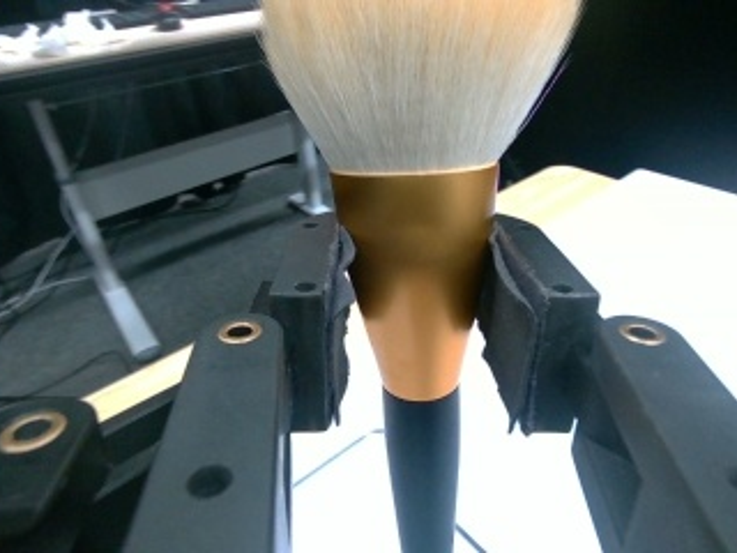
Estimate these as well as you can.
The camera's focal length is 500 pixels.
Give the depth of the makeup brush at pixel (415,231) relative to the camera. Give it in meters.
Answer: 0.087 meters
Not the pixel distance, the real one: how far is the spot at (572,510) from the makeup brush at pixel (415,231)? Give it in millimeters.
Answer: 211 millimeters
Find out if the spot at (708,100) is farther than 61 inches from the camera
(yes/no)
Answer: No
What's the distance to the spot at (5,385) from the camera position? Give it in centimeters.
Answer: 135.0 centimeters
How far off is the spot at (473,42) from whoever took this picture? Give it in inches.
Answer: 2.8 inches
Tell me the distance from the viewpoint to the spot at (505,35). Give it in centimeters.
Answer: 7.3 centimeters
